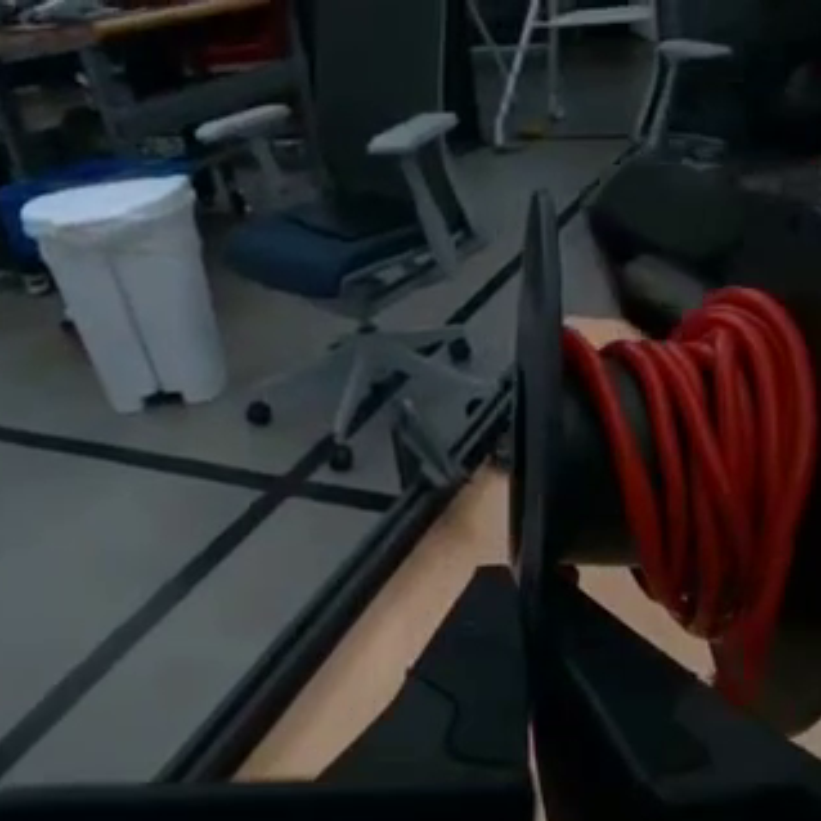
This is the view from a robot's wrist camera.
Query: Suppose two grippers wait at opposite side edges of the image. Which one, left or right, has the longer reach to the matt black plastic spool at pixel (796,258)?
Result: Left
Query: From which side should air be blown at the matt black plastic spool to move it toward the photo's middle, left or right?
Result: Right
